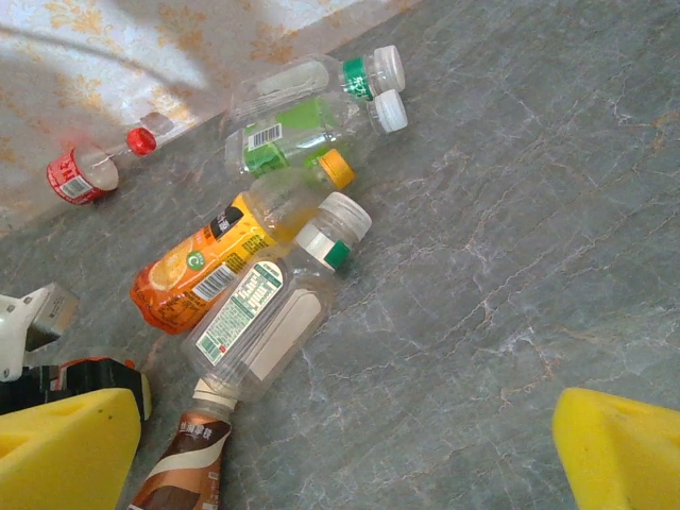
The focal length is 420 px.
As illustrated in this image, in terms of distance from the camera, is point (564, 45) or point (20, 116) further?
point (20, 116)

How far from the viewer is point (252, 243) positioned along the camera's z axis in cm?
32.0

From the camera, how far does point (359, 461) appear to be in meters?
0.266

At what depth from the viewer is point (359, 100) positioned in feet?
1.136

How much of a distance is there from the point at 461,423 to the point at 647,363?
0.354 feet

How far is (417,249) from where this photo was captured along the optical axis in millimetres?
316

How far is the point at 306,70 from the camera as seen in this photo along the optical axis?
379mm

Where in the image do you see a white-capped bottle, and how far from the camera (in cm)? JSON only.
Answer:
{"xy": [266, 319], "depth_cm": 27.6}

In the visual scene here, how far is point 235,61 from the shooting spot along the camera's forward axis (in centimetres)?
46.3

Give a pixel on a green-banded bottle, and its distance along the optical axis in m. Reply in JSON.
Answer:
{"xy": [319, 75], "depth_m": 0.370}

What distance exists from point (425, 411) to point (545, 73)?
28.2 cm

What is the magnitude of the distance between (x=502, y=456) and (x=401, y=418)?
0.207ft

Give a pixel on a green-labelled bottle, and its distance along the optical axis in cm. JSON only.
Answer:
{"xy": [282, 137], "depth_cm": 34.7}

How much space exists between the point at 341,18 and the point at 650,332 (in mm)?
405

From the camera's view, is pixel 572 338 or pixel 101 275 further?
pixel 101 275

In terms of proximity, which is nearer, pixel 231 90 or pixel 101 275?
pixel 101 275

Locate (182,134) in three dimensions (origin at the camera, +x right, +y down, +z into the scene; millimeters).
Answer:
(-203, -147, 518)

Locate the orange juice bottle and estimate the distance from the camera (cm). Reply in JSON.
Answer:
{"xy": [207, 265], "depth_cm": 32.3}

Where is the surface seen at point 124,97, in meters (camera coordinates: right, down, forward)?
(-0.252, -0.177, 0.473)

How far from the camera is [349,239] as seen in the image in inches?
12.04

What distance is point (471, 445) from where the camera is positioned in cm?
24.5

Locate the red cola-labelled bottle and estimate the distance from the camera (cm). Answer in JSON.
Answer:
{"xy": [75, 175], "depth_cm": 47.9}
